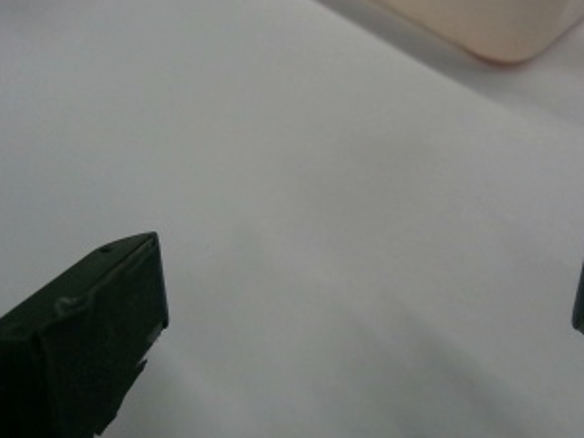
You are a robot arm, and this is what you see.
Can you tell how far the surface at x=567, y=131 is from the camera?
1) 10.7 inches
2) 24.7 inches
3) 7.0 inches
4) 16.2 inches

3) 7.0 inches

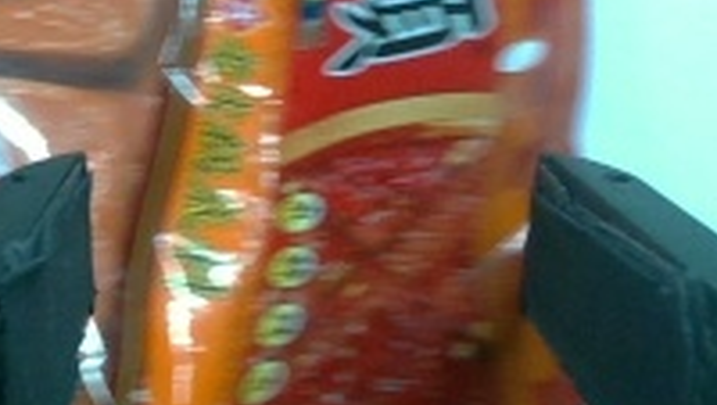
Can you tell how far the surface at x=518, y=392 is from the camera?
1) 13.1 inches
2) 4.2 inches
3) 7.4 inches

2) 4.2 inches

